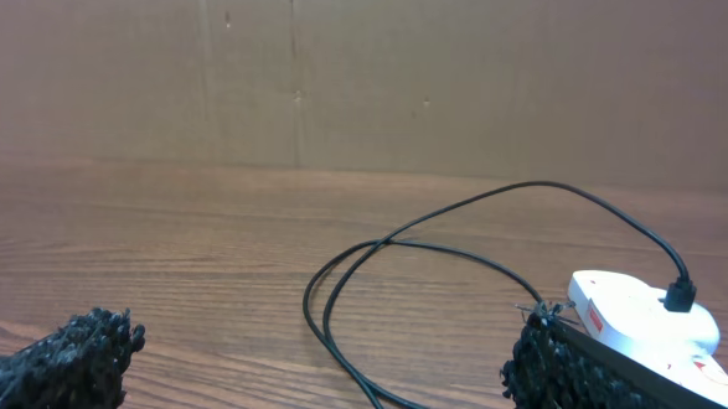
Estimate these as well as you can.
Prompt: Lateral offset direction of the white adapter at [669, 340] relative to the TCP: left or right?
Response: Right.

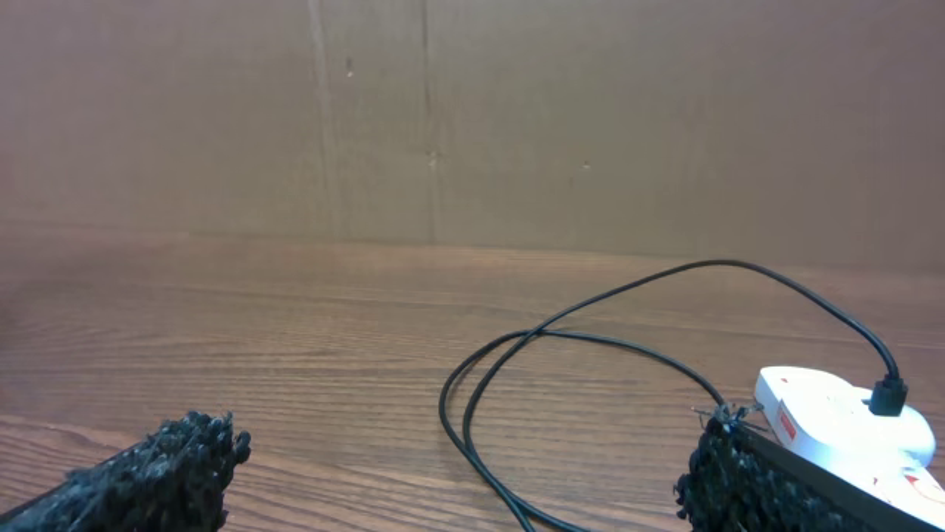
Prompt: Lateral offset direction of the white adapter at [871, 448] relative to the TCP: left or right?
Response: Right.

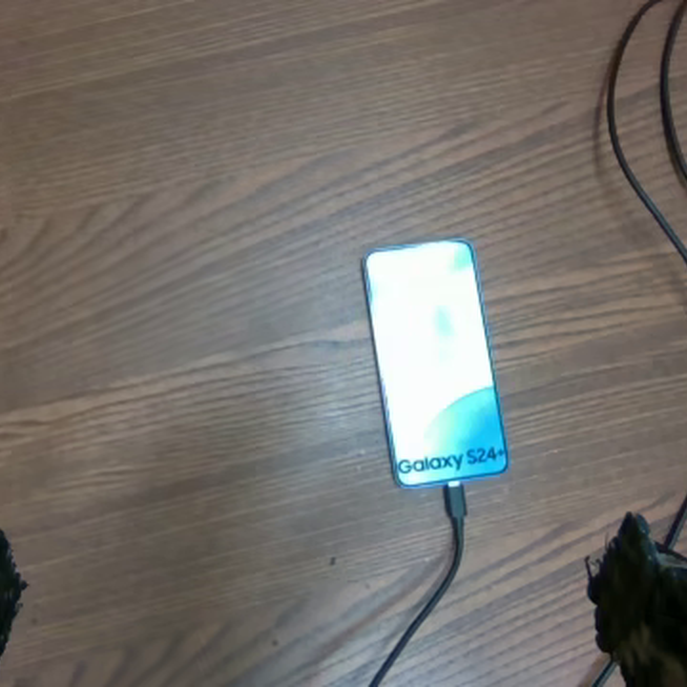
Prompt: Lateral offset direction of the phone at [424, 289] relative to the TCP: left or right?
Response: Right.

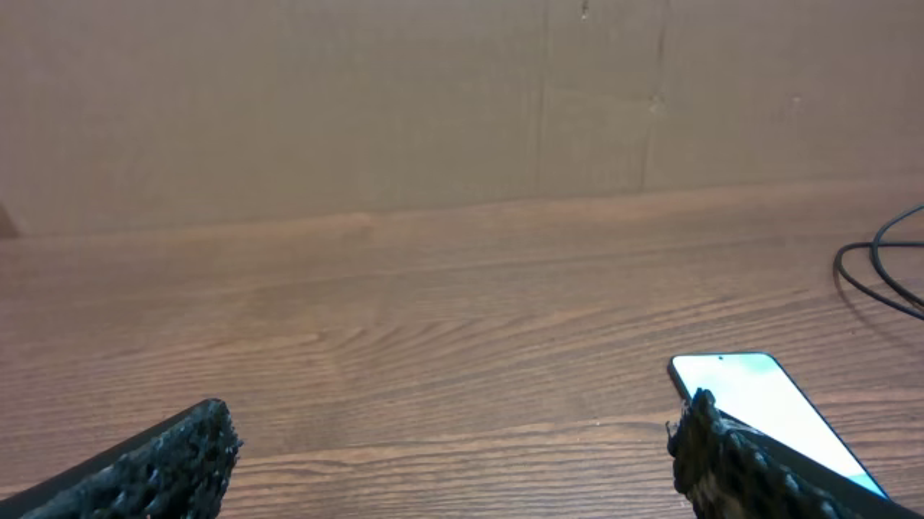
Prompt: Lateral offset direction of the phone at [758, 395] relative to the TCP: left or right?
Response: Right.

